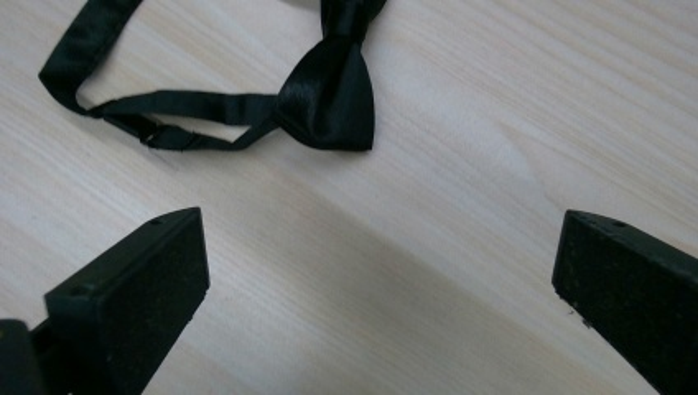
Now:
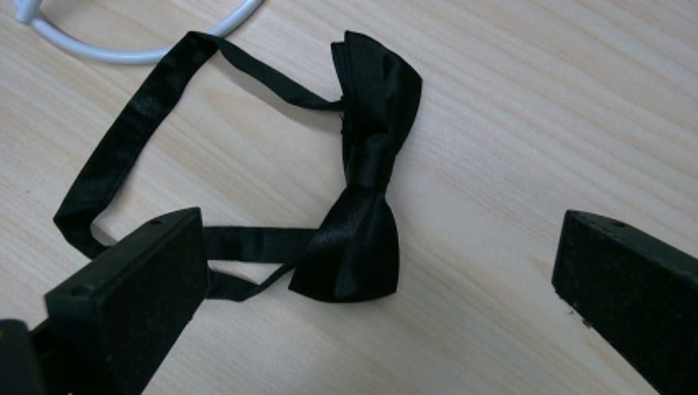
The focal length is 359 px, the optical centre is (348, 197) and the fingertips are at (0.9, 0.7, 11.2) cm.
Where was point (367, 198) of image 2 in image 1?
[342, 47]
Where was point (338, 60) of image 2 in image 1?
out of view
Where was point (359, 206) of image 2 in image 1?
[333, 54]
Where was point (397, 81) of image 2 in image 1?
out of view
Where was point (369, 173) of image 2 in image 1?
[346, 22]
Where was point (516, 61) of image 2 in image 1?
out of view
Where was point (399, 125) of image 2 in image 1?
out of view
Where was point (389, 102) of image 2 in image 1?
out of view
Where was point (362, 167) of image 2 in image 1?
[340, 18]
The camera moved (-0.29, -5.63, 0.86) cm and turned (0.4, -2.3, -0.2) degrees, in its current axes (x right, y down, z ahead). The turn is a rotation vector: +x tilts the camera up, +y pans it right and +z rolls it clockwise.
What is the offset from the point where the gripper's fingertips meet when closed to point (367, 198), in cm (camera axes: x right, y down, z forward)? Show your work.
In image 1: (342, 47)
Lens distortion: small
Without the rotation = (342, 47) rotated by (-0.4, 2.3, 0.2) degrees = (357, 50)
Shift in y = 50 - 198 = -148 px
Pixels from centre = 50 - 197 = -147 px
Depth = (focal length × move down - pixels from centre × move ahead) / shift = (359 × (-5.63) - (-147) × 0.86) / (-148) = (-2021.17 - (-126.42)) / (-148) = -1894.75 / (-148) = 12.8 cm
Right of the camera = (x - centre x) × depth / focal length = (367 - 348) × 12.8 / 359 = 0.7 cm
Down from the camera = (y - centre y) × depth / focal length = (198 - 197) × 12.8 / 359 = 0.0 cm
Offset = (right, down, depth) - fingertips = (0.7, 0.0, 12.8) - (0.9, 0.7, 11.2) = (-0.2, -0.7, 1.6) cm
Would closing now pinch that exact spot? no
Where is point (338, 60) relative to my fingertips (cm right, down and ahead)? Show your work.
In image 1: out of view, so can't triangulate
Depth by eye ≈ 13.6 cm
Right of the camera = (x - centre x) × depth / focal length = (338 - 348) × 13.6 / 359 = -0.4 cm
Down from the camera = (y - centre y) × depth / focal length = (60 - 197) × 13.6 / 359 = -5.2 cm
Offset = (right, down, depth) - fingertips = (-0.4, -5.2, 13.6) - (0.9, 0.7, 11.2) = (-1.3, -5.9, 2.4) cm
Would closing now pinch that exact spot? no
